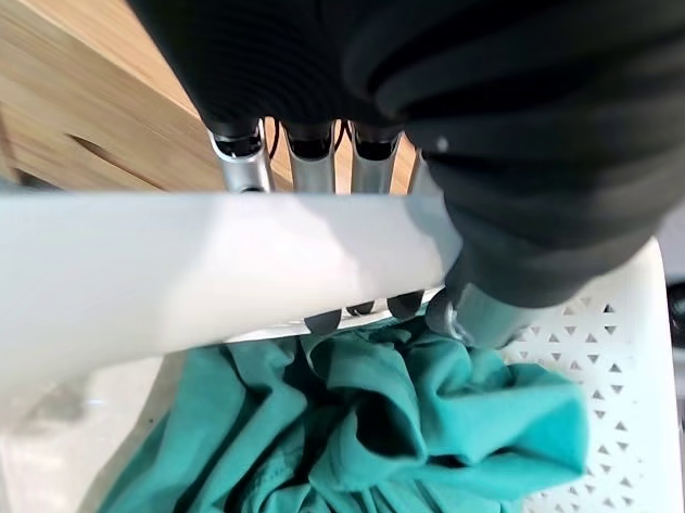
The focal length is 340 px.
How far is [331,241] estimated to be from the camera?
7.9 centimetres

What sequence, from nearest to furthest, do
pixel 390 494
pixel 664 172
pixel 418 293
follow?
pixel 664 172
pixel 418 293
pixel 390 494

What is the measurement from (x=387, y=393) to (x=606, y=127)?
10.8cm

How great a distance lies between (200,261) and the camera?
0.219 feet

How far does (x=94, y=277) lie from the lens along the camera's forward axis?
60mm

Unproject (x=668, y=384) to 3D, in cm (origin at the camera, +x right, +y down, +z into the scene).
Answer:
(16.0, 6.3, 16.0)

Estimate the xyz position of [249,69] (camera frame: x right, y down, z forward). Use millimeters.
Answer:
(-18, -36, 69)

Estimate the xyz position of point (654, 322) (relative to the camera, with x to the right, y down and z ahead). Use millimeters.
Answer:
(147, 31, 156)

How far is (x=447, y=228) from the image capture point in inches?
3.58

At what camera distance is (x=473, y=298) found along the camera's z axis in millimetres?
89

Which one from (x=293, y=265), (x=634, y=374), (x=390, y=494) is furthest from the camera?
(x=634, y=374)

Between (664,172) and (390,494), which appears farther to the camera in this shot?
(390,494)

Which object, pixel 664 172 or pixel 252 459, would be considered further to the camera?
pixel 252 459

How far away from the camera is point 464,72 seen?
0.172 ft

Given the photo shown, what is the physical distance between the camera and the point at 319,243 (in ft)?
0.26

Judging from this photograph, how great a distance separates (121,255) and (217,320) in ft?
0.07

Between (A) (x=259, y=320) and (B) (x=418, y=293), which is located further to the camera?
(B) (x=418, y=293)

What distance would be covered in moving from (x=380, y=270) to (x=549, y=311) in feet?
0.46

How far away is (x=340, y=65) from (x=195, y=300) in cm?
5.1

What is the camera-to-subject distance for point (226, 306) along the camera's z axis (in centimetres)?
7.1

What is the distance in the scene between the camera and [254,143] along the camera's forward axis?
0.10 metres

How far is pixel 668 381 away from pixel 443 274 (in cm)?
15.5

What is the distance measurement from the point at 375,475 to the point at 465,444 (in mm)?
40
